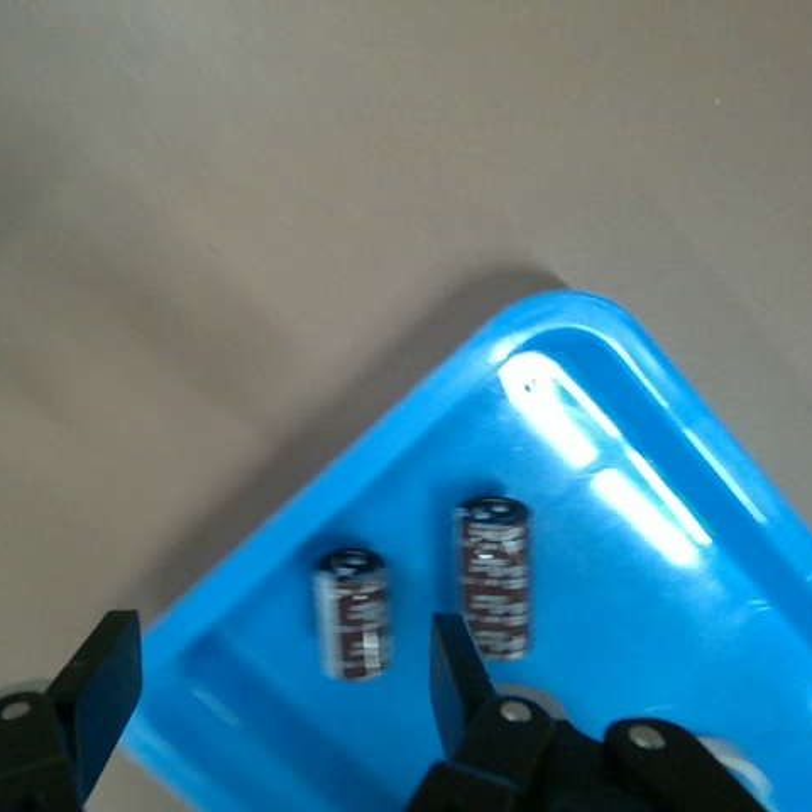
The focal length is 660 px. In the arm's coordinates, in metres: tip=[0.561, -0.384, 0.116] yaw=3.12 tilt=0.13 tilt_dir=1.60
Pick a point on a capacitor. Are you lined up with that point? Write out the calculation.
Capacitor: pixel (351, 576)
Spot straight below the gripper: (296, 528)
Gap right in the picture ≈ 0.021 m
Gap up in the picture ≈ -0.023 m
Picture right, in the arm's axes = (cos(yaw), sin(yaw)) = (cos(3.12), sin(3.12)) = (-1.000, 0.022)
Picture up, in the arm's axes = (-sin(yaw), cos(yaw)) = (-0.022, -1.000)
Move = gap right · picture right + gap up · picture up = 0.021 · (-1.000, 0.022) + (-0.023) · (-0.022, -1.000) = (-0.020, 0.023) m
New position = tip + move = (0.561, -0.384) + (-0.020, 0.023) = (0.541, -0.361) m
Distance to move = √((-0.020)² + 0.023²) = 0.030 m
Lined up (within 0.02 m)? 0.030 ≥ 0.02, so no
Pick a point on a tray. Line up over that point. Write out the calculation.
Tray: pixel (694, 608)
Spot straight below the gripper: (296, 528)
Gap right in the picture ≈ 0.174 m
Gap up in the picture ≈ -0.054 m
Picture right, in the arm's axes = (cos(yaw), sin(yaw)) = (cos(3.12), sin(3.12)) = (-1.000, 0.022)
Picture up, in the arm's axes = (-sin(yaw), cos(yaw)) = (-0.022, -1.000)
Move = gap right · picture right + gap up · picture up = 0.174 · (-1.000, 0.022) + (-0.054) · (-0.022, -1.000) = (-0.173, 0.058) m
New position = tip + move = (0.561, -0.384) + (-0.173, 0.058) = (0.388, -0.326) m
Distance to move = √((-0.173)² + 0.058²) = 0.182 m
Already lined up (within 0.02 m)? 0.182 ≥ 0.02, so no
